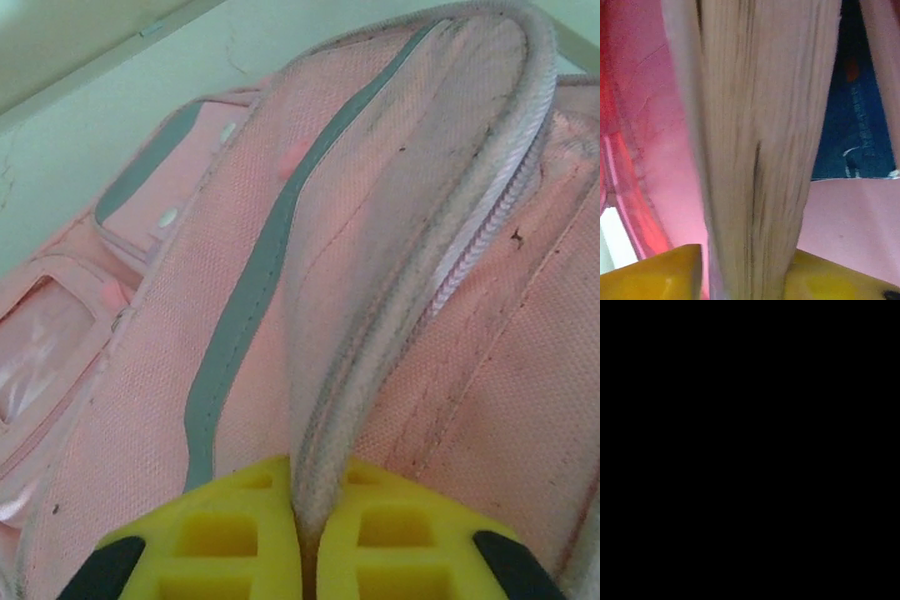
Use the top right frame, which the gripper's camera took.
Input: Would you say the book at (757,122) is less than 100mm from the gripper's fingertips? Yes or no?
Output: yes
